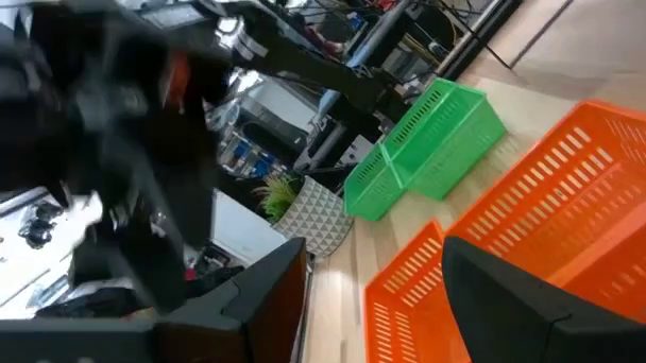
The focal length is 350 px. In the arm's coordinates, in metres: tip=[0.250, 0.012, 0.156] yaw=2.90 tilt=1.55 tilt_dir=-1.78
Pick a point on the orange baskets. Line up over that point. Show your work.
Orange baskets: pixel (595, 212)
Where the gripper would land: below the picture
Error right in the picture ≈ 0.067 m
Error up in the picture ≈ 0.151 m
Picture right, in the arm's axes = (cos(yaw), sin(yaw)) = (cos(2.90), sin(2.90)) = (-0.971, 0.239)
Picture up, in the arm's axes = (-sin(yaw), cos(yaw)) = (-0.239, -0.971)
Move = error right × picture right + error up × picture up = 0.067 × (-0.971, 0.239) + 0.151 × (-0.239, -0.971) = (-0.101, -0.131) m
Target = tip + move = (0.250, 0.012) + (-0.101, -0.131) = (0.149, -0.119) m
Length of the move = √((-0.101)² + (-0.131)²) = 0.165 m
Lined up to begin with (within 0.02 m)? 0.165 ≥ 0.02, so no
